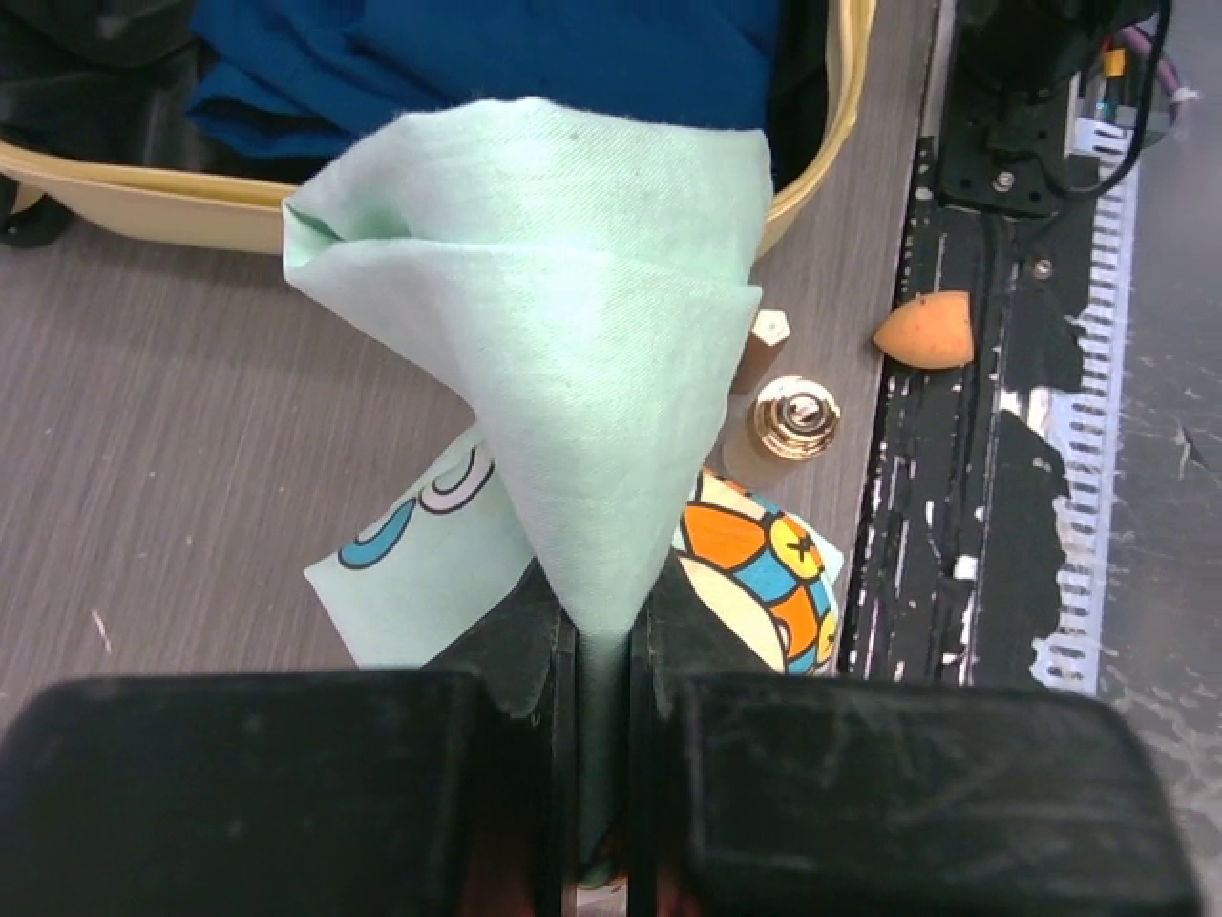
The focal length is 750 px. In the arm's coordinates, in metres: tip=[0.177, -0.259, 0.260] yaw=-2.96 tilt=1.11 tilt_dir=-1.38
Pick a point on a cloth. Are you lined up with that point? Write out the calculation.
Cloth: pixel (554, 256)
Spot straight below the gripper: (600, 547)
Offset right in the picture ≈ -0.004 m
Offset up in the picture ≈ 0.023 m
Picture right, in the arm's axes = (cos(yaw), sin(yaw)) = (cos(-2.96), sin(-2.96)) = (-0.984, -0.181)
Picture up, in the arm's axes = (-sin(yaw), cos(yaw)) = (0.181, -0.984)
Move = offset right × picture right + offset up × picture up = -0.004 × (-0.984, -0.181) + 0.023 × (0.181, -0.984) = (0.008, -0.022) m
Target = tip + move = (0.177, -0.259) + (0.008, -0.022) = (0.185, -0.281) m
Length of the move = √(0.008² + (-0.022)²) = 0.023 m
Lined up (within 0.02 m)? 0.023 ≥ 0.02, so no
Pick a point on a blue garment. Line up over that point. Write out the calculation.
Blue garment: pixel (312, 75)
Spot straight below the gripper: (600, 547)
Offset right in the picture ≈ -0.147 m
Offset up in the picture ≈ 0.246 m
Picture right, in the arm's axes = (cos(yaw), sin(yaw)) = (cos(-2.96), sin(-2.96)) = (-0.984, -0.181)
Picture up, in the arm's axes = (-sin(yaw), cos(yaw)) = (0.181, -0.984)
Move = offset right × picture right + offset up × picture up = -0.147 × (-0.984, -0.181) + 0.246 × (0.181, -0.984) = (0.189, -0.215) m
Target = tip + move = (0.177, -0.259) + (0.189, -0.215) = (0.366, -0.474) m
Length of the move = √(0.189² + (-0.215)²) = 0.286 m
Lined up before the move (within 0.02 m)? 0.286 ≥ 0.02, so no
